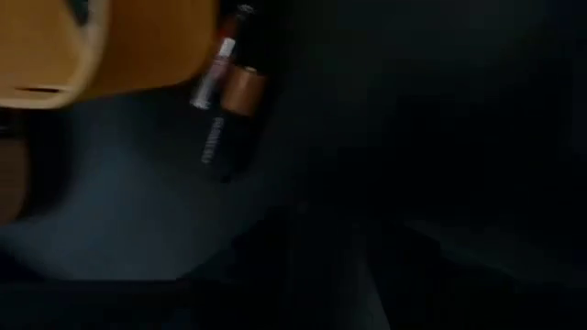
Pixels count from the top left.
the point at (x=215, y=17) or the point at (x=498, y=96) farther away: the point at (x=215, y=17)
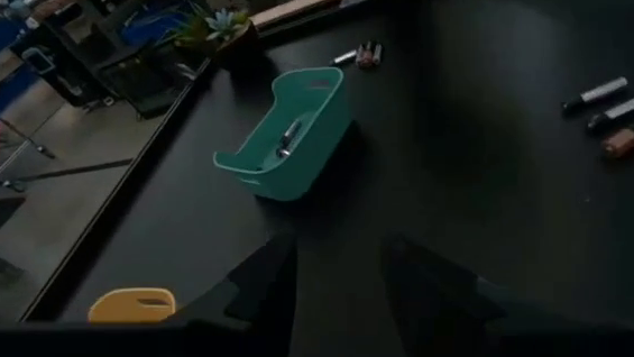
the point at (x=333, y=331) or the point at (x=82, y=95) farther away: the point at (x=82, y=95)
